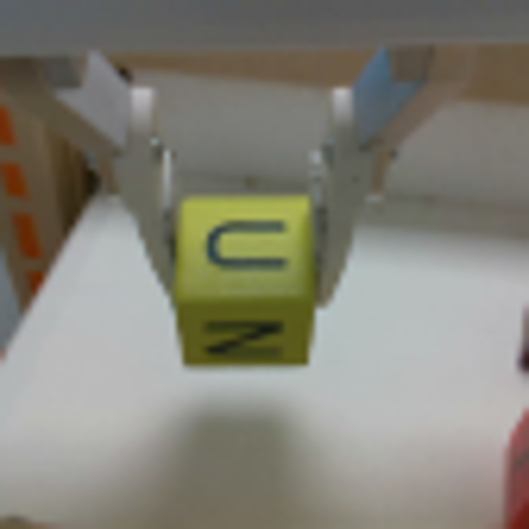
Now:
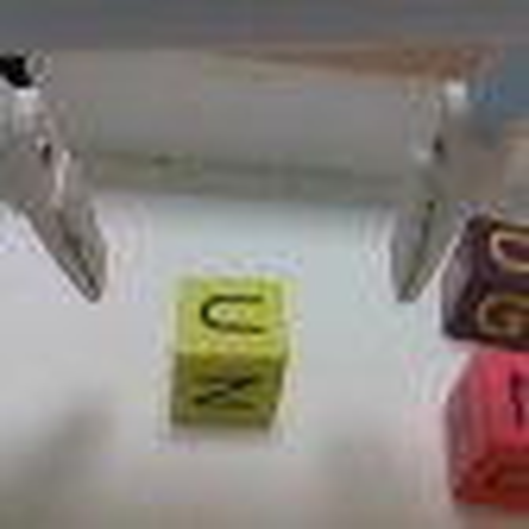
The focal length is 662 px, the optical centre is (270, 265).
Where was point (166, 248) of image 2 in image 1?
hidden
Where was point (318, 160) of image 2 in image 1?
[403, 181]
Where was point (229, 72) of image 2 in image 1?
[313, 95]
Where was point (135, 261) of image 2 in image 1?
hidden
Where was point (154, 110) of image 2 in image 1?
[242, 132]
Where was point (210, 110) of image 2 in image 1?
[295, 131]
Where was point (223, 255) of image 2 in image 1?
hidden
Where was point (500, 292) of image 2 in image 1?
out of view
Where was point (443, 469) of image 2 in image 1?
[501, 506]
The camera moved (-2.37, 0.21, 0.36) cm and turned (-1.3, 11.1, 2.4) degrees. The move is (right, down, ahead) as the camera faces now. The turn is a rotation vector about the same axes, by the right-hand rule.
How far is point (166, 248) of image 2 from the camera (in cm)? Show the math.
Same point in image 1: hidden, so can't triangulate
Depth by eye ≈ 27.8 cm
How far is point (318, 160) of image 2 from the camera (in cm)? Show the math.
Same point in image 1: (403, 181)
Lens distortion: small
With the camera's turn undone = (403, 181) rotated by (1.3, -11.1, -2.4) degrees = (269, 165)
Parallax in x = 269 - 318 = -49 px
Pixels from centre = 269 - 270 = -1 px
Depth = (focal length · move right - pixels from centre · move ahead) / parallax = (662 · (-2.37) - (-1) · 0.36) / (-49) = (-1568.94 - (-0.36)) / (-49) = -1568.58 / (-49) = 32.0 cm
